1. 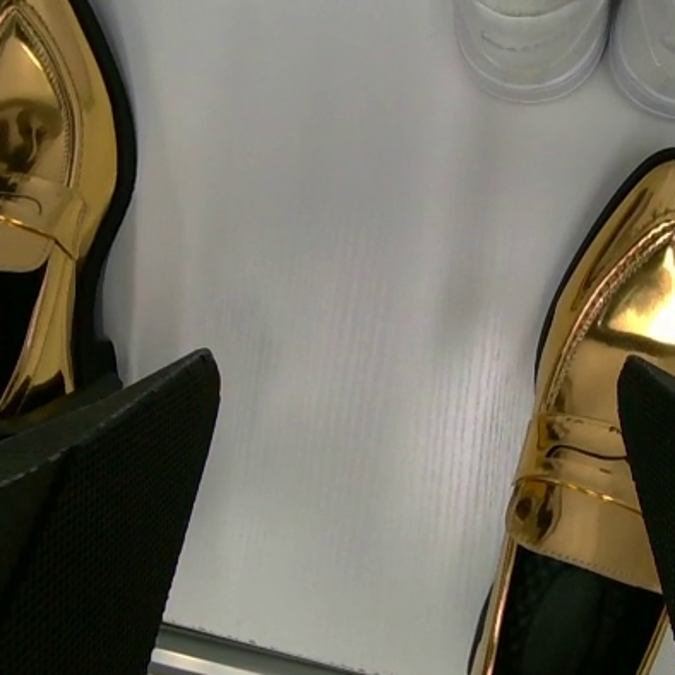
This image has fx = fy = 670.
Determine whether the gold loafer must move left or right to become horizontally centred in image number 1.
left
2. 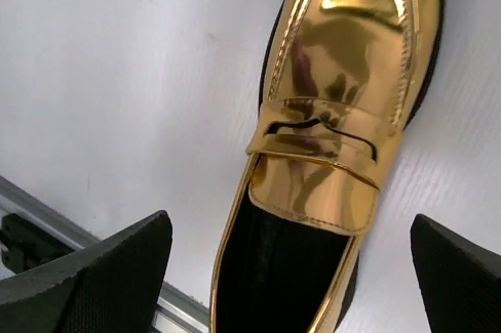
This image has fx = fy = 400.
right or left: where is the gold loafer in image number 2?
right
